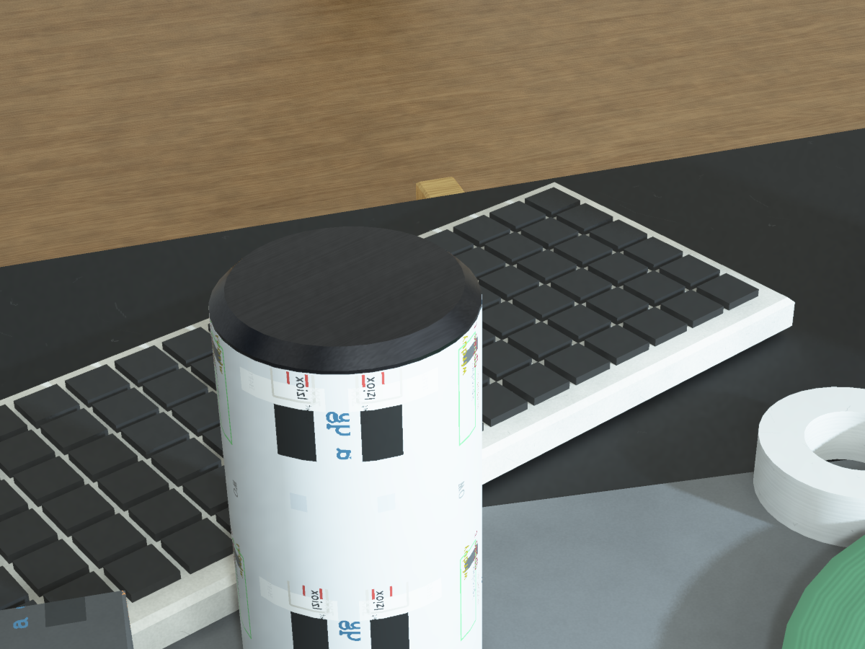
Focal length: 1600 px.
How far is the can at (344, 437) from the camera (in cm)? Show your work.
Physical size ≈ 6.4 cm
Edge pixels: (221, 437), (481, 437)
Apparent size = 481 - 221 = 260 px
Depth = focal length × physical size / apparent size = 1600 × 6.4 / 260 = 39.4 cm
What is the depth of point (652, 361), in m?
0.553
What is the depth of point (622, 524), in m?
0.499
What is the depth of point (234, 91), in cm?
312.3
